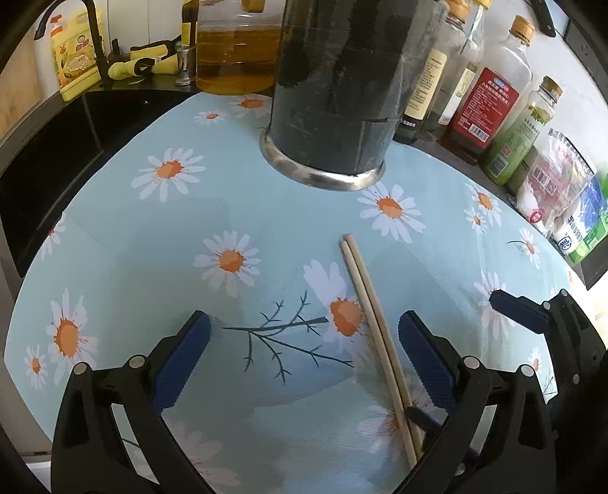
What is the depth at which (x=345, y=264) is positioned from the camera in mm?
147

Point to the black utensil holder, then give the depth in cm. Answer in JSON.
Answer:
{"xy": [334, 87], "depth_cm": 11.5}

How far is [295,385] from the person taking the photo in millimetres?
106

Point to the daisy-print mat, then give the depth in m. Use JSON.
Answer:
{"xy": [266, 212], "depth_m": 0.157}

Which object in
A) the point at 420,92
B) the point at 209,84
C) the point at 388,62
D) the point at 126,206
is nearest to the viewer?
the point at 388,62

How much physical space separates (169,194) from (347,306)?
0.147m

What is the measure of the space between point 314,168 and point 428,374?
0.507 feet

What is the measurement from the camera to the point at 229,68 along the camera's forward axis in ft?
0.695

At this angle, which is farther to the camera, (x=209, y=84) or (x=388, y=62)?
(x=209, y=84)

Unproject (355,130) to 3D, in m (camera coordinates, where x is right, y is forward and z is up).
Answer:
(0.035, 0.139, 0.077)

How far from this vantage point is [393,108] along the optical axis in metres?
0.128

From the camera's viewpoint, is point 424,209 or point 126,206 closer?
point 126,206

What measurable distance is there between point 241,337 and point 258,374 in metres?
0.022

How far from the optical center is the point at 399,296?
0.141 m

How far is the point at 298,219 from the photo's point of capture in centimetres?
15.9

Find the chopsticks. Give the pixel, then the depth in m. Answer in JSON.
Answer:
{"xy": [374, 323], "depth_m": 0.129}

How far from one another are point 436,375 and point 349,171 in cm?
14.9

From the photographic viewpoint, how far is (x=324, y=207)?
16.8 centimetres

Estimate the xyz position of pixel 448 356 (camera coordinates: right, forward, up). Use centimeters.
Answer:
(5.5, 6.9, -4.1)

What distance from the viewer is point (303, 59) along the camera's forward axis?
0.107 metres
